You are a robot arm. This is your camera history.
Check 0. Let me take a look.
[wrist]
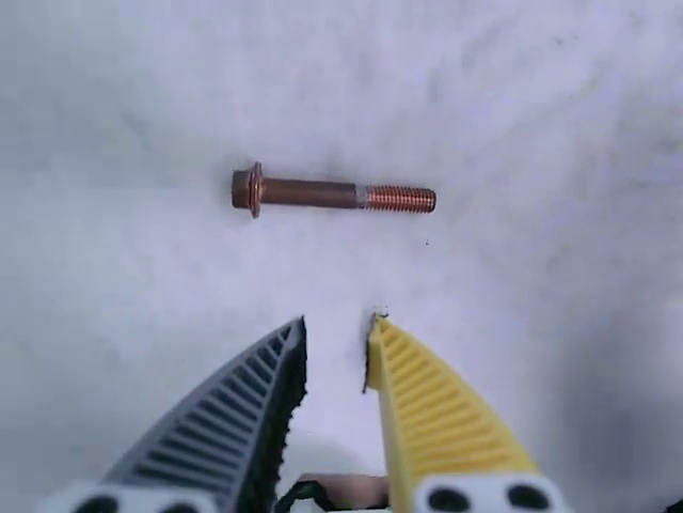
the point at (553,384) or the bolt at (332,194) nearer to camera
the bolt at (332,194)
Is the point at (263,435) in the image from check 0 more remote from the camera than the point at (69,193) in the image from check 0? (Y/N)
N
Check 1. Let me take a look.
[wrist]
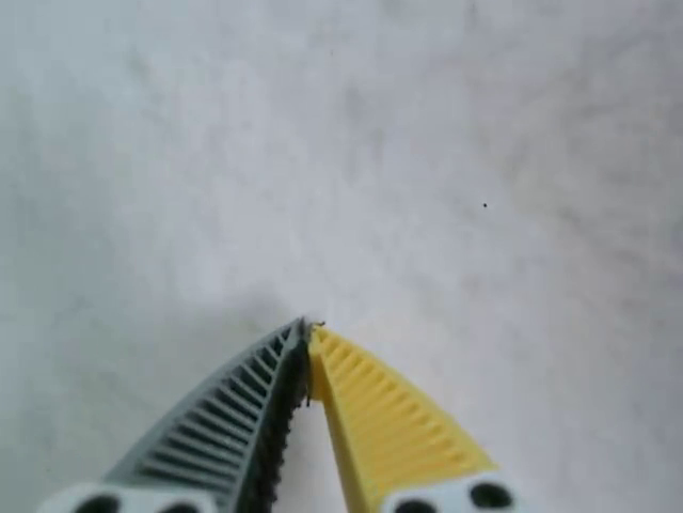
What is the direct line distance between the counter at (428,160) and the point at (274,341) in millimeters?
approximately 64 mm
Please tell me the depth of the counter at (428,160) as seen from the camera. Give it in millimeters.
approximately 134 mm
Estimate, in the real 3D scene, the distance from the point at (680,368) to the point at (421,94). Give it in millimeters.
approximately 99 mm
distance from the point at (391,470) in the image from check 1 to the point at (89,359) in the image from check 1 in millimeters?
approximately 96 mm
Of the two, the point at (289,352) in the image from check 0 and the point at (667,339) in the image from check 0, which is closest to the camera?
the point at (289,352) in the image from check 0
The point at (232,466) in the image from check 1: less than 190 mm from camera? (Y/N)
Y
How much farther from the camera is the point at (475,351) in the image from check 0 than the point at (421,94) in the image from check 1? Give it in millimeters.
75 mm
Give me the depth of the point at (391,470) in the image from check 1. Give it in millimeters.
approximately 82 mm
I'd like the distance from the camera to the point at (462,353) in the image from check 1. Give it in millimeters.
approximately 130 mm
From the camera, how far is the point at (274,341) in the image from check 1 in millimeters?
approximately 118 mm
